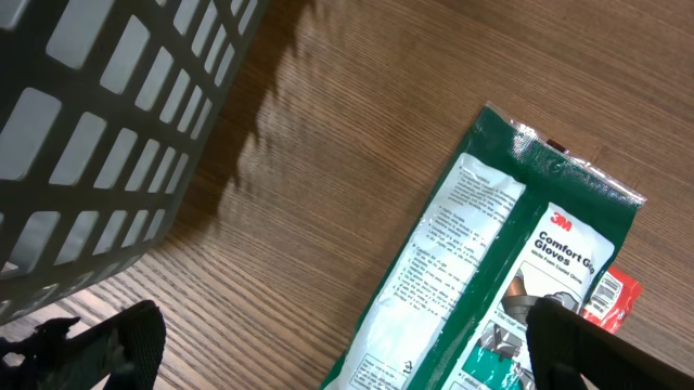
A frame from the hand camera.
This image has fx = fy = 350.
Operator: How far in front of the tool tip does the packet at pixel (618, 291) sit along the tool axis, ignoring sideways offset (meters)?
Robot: 0.127m.
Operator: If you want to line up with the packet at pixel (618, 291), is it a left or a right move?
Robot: Right.
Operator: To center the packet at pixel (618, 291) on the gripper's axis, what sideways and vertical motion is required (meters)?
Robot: Right: 0.198m and down: 0.102m.
